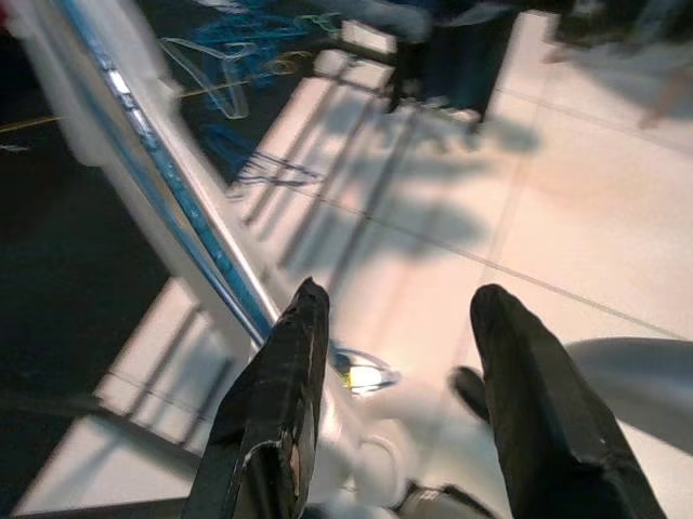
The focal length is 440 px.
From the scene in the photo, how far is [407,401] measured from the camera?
898 mm

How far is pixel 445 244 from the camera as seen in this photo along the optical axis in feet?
3.46

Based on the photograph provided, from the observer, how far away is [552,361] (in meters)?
0.07

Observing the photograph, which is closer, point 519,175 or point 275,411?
point 275,411

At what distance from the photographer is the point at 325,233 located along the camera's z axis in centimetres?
103.5

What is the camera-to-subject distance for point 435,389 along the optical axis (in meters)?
0.91

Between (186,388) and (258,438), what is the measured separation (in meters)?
0.90

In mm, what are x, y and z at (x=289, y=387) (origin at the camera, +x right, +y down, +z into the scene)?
(-9, 20, 67)

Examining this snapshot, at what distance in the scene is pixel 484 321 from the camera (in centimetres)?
9.3

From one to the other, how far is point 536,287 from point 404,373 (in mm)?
385

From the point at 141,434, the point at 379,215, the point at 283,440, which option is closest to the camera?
the point at 283,440

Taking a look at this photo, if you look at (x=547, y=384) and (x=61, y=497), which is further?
(x=61, y=497)

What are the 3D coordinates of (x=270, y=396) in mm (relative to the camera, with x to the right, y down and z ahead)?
(-12, 21, 67)

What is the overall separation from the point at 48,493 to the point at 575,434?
102.7 centimetres

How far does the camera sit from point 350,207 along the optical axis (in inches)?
42.33

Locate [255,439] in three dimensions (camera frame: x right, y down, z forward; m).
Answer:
(-0.014, 0.026, 0.062)

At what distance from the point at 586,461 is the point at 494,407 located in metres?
0.02

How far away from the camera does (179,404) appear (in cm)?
86.0

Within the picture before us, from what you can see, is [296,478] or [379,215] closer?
[296,478]

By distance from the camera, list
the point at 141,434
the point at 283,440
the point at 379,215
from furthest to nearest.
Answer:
the point at 379,215, the point at 141,434, the point at 283,440

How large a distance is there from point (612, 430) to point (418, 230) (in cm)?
101.4

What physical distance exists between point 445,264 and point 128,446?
2.511 ft

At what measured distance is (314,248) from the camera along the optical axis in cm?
101.6
